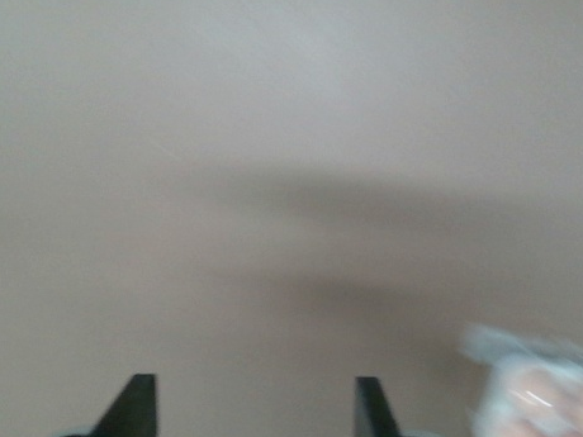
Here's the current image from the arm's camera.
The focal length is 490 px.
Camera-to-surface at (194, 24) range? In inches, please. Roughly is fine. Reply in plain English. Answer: I'd estimate 16 inches.
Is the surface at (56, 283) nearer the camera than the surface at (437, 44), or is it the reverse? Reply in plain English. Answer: The surface at (437, 44) is closest.
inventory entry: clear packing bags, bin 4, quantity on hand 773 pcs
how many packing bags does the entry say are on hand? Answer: 773 pcs
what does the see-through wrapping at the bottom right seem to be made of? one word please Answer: plastic
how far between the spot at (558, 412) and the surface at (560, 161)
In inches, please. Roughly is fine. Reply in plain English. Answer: I'd say 8 inches.
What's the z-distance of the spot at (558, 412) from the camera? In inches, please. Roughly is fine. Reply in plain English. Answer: About 16 inches from the camera.
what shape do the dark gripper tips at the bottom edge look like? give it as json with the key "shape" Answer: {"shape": "triangular"}
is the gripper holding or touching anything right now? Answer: no, there's nothing visible between its two fingers.
